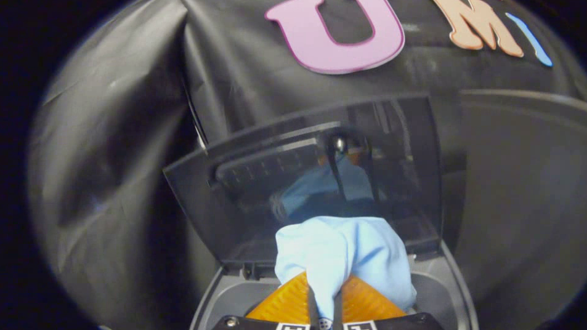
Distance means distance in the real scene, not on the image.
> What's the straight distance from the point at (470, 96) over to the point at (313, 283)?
0.245 m or so.
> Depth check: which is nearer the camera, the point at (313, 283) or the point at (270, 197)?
The point at (313, 283) is closer to the camera.
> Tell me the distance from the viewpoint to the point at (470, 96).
Maybe 0.139 m.
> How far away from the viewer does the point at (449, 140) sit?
The point at (449, 140) sits about 0.365 m away.
